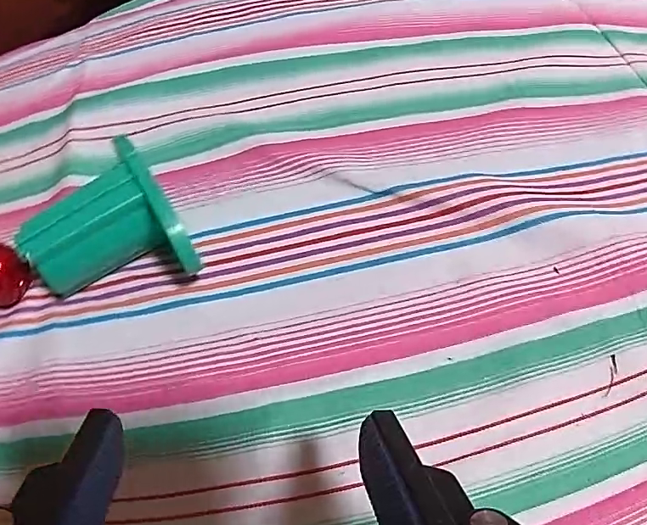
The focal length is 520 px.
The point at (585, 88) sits 25.2 centimeters from the camera.
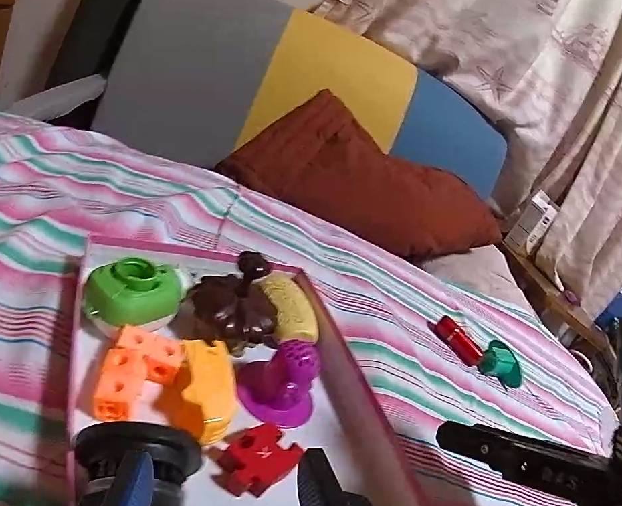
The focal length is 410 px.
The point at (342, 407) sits 27.4 centimeters from the camera.
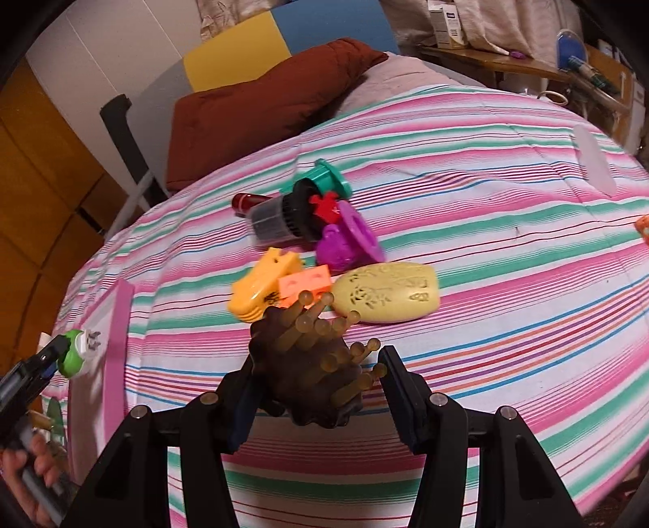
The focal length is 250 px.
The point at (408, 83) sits 36.3 centimeters from the camera.
